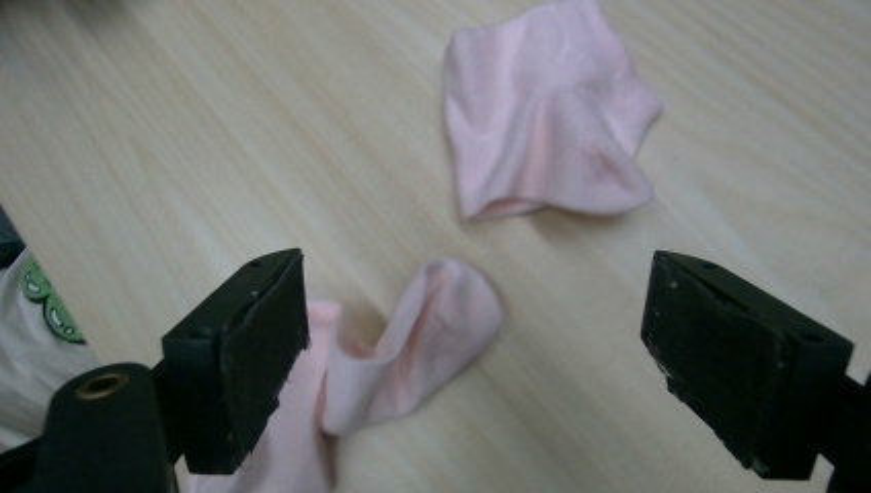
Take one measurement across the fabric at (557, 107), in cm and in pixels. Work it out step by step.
True size ≈ 9.2 cm
Endpoints: (446, 113), (660, 103)
Apparent size = √((660 - 446)² + (113 - 103)²) = 214 px
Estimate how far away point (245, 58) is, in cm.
21.6
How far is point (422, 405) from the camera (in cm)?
17.4
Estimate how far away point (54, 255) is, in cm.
20.3
